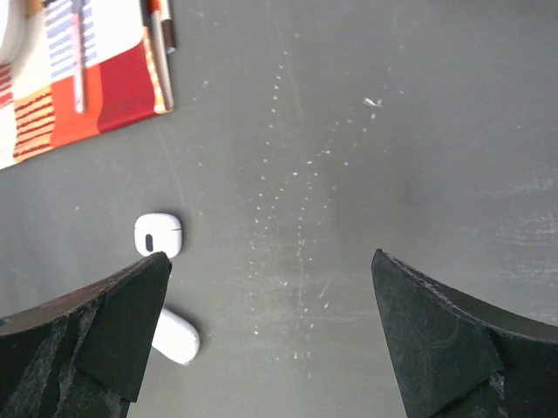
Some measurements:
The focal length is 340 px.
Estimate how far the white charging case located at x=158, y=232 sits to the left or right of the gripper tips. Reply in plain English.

To line the gripper up with the white charging case located at x=158, y=232, it needs to move 4.4 in to the left.

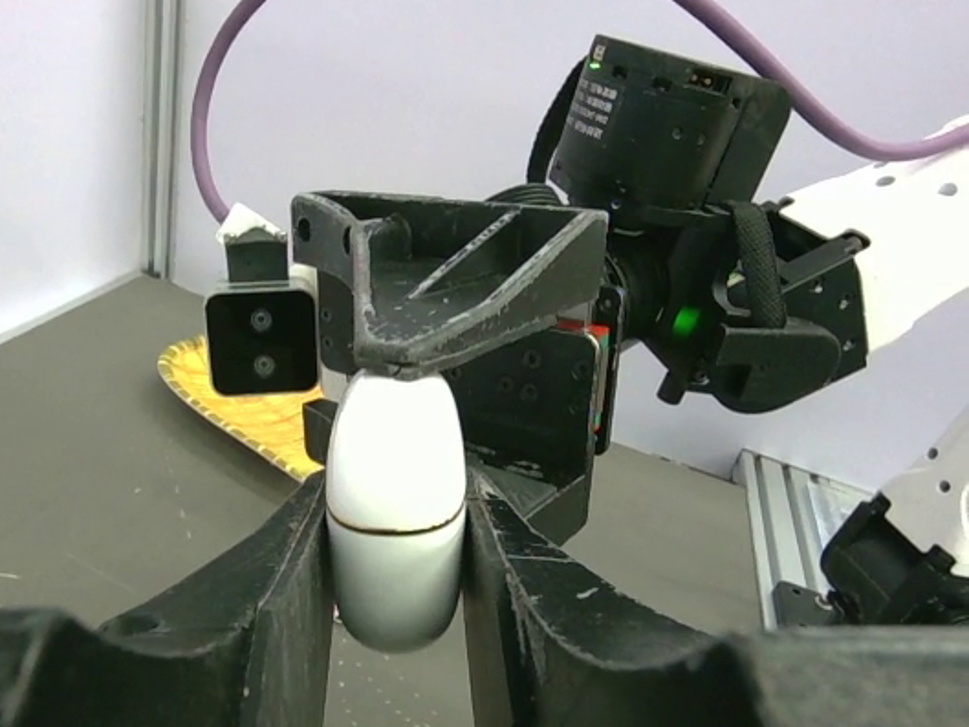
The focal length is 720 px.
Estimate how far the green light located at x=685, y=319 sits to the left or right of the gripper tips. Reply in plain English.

To line the gripper up with the green light located at x=685, y=319, it needs to move 4.4 in to the right.

